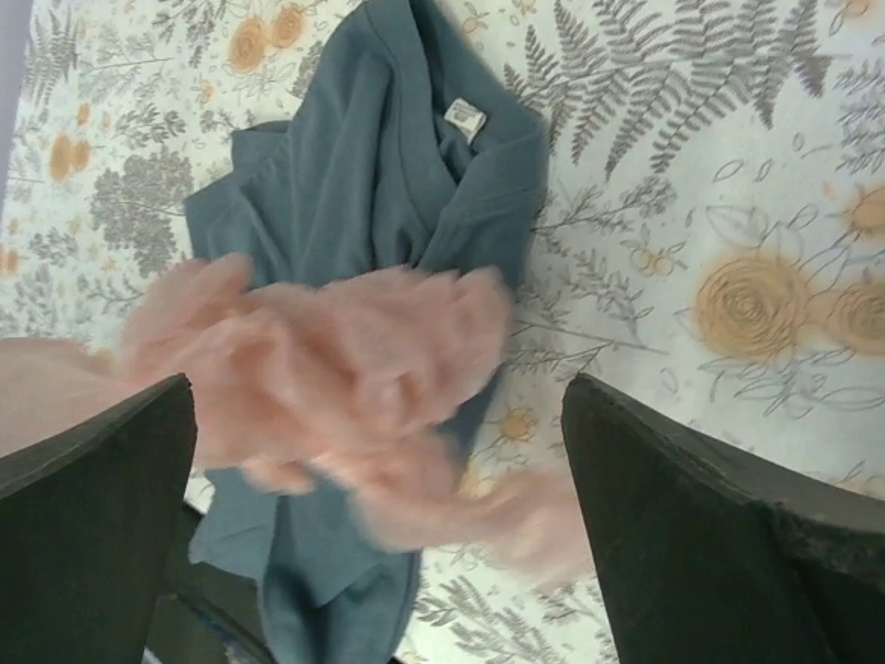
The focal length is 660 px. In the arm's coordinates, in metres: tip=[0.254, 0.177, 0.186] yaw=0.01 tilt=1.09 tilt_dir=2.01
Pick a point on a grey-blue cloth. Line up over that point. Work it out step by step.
Grey-blue cloth: pixel (363, 190)
Going straight down, the gripper lands at: (638, 370)
Error right in the picture ≈ -0.133 m
Error up in the picture ≈ 0.096 m
Picture right, in the arm's axes = (cos(yaw), sin(yaw)) = (cos(0.01), sin(0.01)) = (1.000, 0.010)
Picture up, in the arm's axes = (-sin(yaw), cos(yaw)) = (-0.010, 1.000)
Move = error right × picture right + error up × picture up = -0.133 × (1.000, 0.010) + 0.096 × (-0.010, 1.000) = (-0.134, 0.095) m
Goal = tip + move = (0.254, 0.177) + (-0.134, 0.095) = (0.120, 0.272) m
Distance to move = √((-0.134)² + 0.095²) = 0.164 m
Lined up to begin with (within 0.02 m)? 0.164 ≥ 0.02, so no
